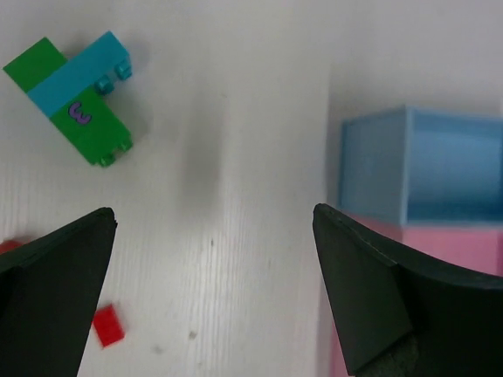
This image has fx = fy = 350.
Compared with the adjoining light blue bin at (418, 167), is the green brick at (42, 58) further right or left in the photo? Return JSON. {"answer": "left"}
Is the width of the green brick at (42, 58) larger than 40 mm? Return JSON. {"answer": false}
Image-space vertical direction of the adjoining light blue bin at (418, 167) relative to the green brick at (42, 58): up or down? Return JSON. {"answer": "down"}
